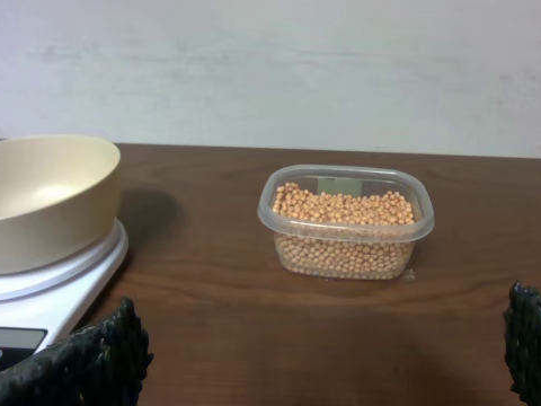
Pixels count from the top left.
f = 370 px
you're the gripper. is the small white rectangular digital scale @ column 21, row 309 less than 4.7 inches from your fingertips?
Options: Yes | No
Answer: No
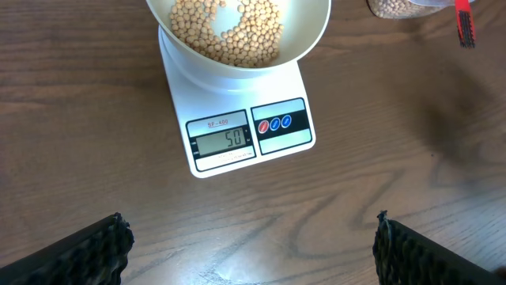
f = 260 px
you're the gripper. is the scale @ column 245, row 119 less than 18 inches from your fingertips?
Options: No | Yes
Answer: Yes
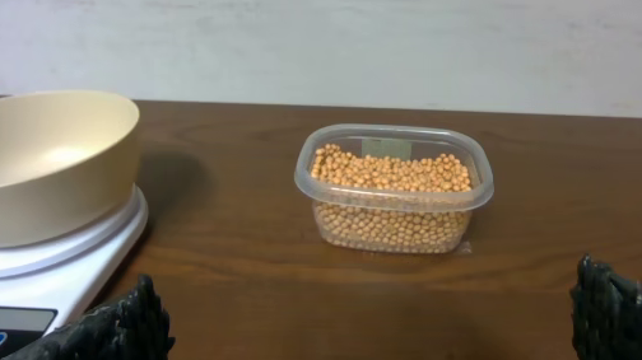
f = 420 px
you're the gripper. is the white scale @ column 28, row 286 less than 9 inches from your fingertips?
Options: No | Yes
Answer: No
